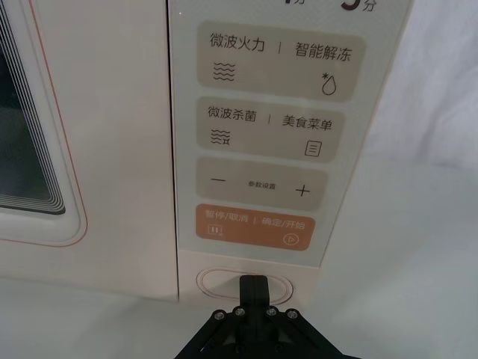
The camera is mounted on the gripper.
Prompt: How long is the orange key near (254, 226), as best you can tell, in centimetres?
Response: About 5.8 cm

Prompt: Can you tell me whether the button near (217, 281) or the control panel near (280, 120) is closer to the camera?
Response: The control panel

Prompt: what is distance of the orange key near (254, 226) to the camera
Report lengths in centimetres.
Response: About 14.7 cm

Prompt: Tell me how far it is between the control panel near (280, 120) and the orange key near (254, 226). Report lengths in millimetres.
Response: About 57 mm

